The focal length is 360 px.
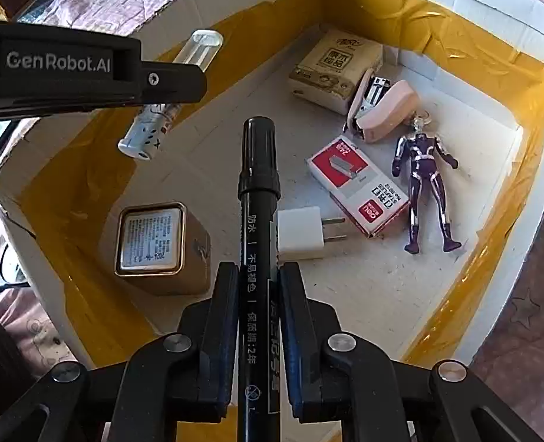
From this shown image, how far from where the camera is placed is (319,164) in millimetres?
251

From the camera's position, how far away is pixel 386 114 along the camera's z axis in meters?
0.247

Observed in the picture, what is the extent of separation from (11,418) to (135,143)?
129mm

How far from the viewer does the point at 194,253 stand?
0.219 m

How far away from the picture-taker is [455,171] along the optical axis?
0.248 meters

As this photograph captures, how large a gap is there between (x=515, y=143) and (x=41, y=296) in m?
0.324

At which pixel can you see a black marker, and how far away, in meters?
[259,251], 0.122 meters

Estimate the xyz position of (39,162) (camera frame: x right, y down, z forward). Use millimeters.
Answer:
(-139, -32, 184)

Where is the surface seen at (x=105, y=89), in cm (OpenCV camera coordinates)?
(-4.6, -3.5, 8.8)

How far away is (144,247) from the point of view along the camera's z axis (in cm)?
20.8

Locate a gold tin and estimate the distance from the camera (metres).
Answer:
(157,246), 0.207 metres

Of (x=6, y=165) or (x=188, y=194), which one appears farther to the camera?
(x=188, y=194)

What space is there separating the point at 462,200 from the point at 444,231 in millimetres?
34

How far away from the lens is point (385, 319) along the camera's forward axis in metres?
0.219

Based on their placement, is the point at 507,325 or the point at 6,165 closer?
the point at 6,165

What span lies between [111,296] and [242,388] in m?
0.144

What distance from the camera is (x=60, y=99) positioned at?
0.079 metres

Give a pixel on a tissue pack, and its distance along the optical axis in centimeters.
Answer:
(337, 63), 27.2 centimeters

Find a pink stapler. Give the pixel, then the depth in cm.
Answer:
(387, 110), 24.8 cm

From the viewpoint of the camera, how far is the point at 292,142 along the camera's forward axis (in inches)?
10.95

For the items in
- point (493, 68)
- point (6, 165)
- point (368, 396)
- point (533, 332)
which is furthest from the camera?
point (493, 68)

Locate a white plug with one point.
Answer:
[305, 234]
